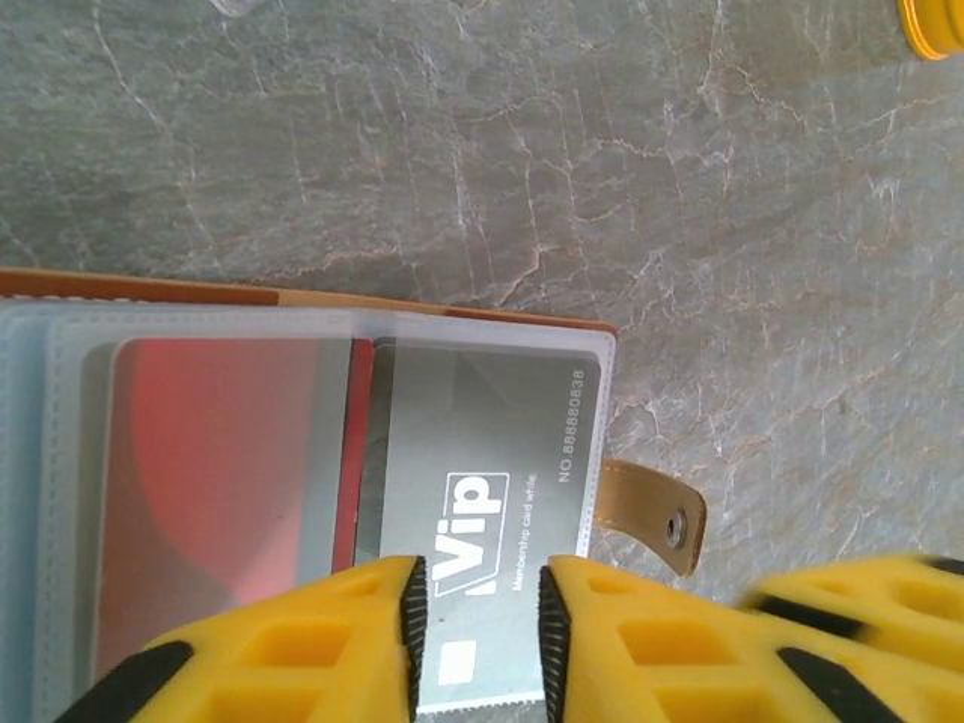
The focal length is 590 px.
In gripper coordinates, the offset from the fingertips to the grey credit card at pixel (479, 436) is 0.1 centimeters to the left, 0.0 centimeters up and 4.2 centimeters forward.
